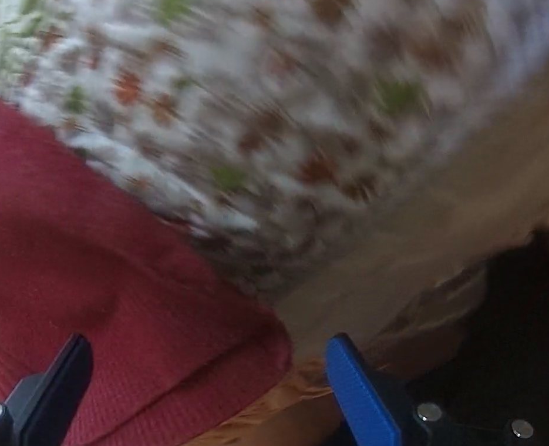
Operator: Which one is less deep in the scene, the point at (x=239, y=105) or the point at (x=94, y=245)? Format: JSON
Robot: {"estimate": "point at (x=239, y=105)"}
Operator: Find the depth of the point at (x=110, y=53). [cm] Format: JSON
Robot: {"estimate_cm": 10.7}
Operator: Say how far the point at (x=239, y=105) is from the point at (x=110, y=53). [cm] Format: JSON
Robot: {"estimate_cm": 5.3}
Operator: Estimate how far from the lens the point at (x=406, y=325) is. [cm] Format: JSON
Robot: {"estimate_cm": 45.4}
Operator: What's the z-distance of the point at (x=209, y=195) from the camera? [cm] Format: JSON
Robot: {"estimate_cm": 12.7}
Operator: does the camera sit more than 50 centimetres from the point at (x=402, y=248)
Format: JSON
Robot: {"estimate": false}
